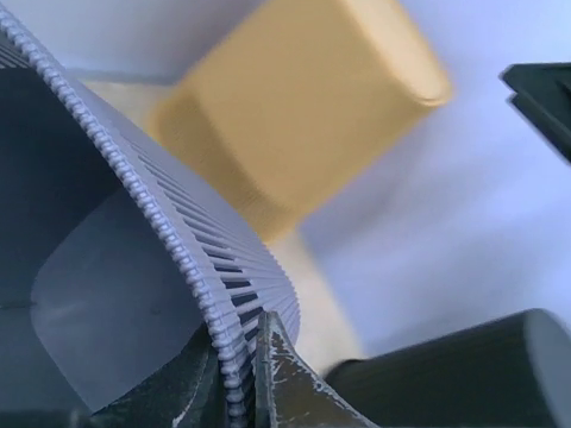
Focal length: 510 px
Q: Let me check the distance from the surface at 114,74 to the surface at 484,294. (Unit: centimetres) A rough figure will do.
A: approx 59 cm
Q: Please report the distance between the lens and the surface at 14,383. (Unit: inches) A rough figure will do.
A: The camera is 8 in from the surface at 14,383.
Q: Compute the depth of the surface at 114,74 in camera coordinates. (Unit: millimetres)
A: The depth is 687 mm.
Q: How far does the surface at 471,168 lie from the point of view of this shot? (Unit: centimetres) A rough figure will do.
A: The camera is 70 cm from the surface at 471,168.
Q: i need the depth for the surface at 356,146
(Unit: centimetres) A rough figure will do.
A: Its depth is about 56 cm.
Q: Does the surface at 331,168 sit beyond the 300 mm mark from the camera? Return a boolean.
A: true
